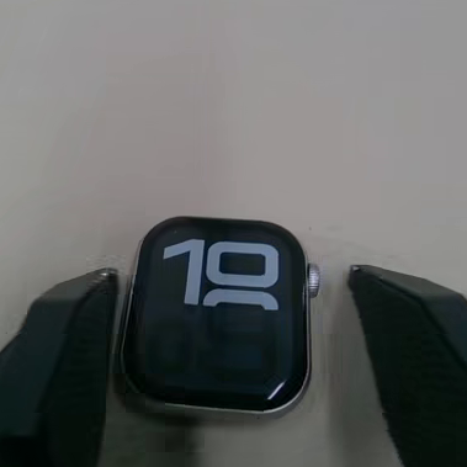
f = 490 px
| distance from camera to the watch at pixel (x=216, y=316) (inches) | 4 |
